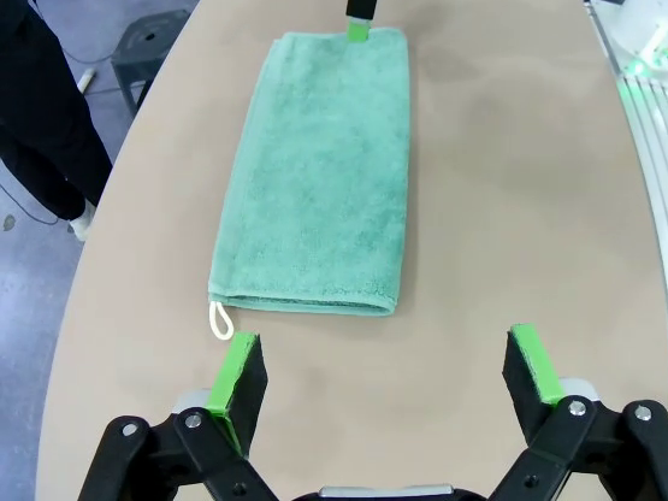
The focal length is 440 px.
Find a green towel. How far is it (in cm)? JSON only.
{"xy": [314, 223], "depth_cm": 39.8}
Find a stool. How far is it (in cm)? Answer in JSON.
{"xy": [146, 42], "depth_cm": 123.5}
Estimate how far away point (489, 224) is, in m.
0.402
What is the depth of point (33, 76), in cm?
69.2
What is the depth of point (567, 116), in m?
0.466
